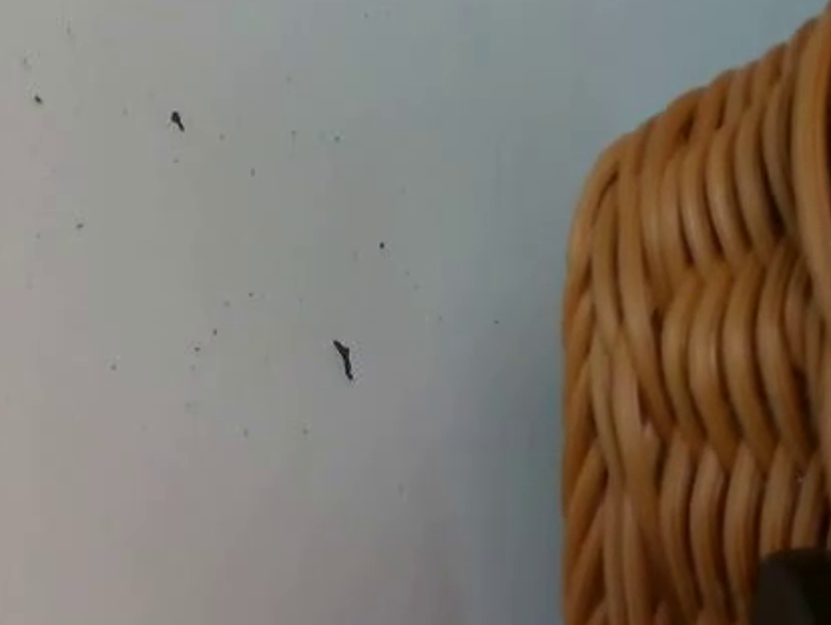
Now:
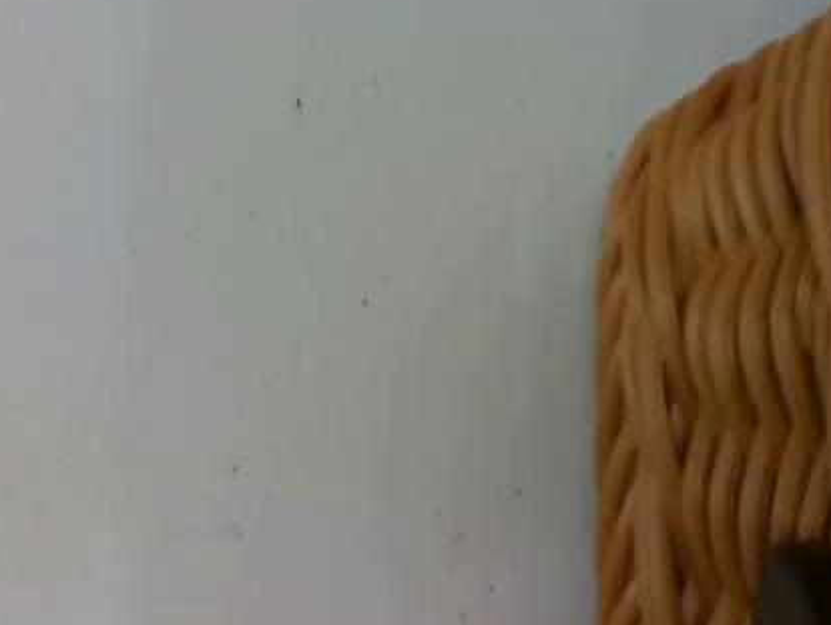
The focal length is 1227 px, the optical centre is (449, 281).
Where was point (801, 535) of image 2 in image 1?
moved
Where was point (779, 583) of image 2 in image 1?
on the gripper
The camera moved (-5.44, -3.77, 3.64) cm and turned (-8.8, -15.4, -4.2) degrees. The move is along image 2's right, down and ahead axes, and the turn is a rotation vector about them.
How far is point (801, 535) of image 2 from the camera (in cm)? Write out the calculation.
Match in image 1: it moved, so can't triangulate
Estimated depth ≈ 13.0 cm
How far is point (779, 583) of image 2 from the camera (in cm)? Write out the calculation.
Match in image 1: it moves with the camera, so can't triangulate
Estimated depth ≈ 11.0 cm
